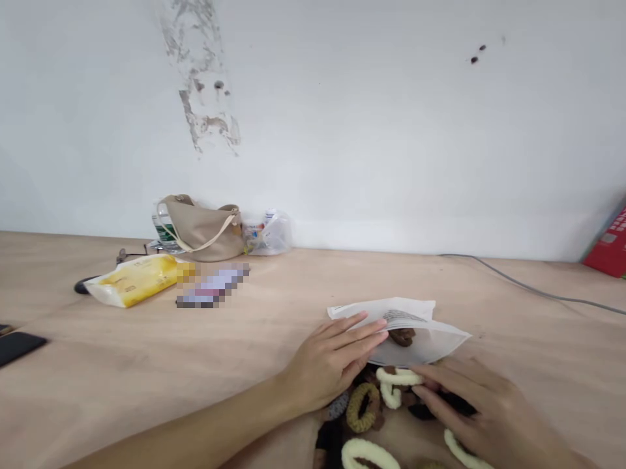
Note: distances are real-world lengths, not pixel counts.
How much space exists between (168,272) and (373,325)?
0.462m

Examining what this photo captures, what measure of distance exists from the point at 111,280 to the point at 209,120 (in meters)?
0.545

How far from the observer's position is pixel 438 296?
15.92 inches

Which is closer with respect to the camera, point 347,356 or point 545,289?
point 347,356

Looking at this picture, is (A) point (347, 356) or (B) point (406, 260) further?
(B) point (406, 260)

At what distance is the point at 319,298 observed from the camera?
413 millimetres

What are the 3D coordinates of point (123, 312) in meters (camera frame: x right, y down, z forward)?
(-0.350, 0.193, 0.411)

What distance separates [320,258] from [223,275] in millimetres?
254

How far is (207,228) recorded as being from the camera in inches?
21.31

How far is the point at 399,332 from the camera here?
0.996ft

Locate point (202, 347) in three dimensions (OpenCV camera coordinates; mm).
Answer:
(-161, 221, 316)

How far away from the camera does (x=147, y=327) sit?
1.199 ft

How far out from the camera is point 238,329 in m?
0.344

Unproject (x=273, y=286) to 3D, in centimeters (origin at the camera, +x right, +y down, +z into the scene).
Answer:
(-8.6, 15.4, 46.3)

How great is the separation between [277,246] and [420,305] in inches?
15.84

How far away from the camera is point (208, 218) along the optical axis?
0.525m

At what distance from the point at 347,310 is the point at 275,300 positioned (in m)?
0.151

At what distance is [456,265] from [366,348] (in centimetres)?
45.3

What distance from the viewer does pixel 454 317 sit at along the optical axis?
1.135 ft

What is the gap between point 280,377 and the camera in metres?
0.227
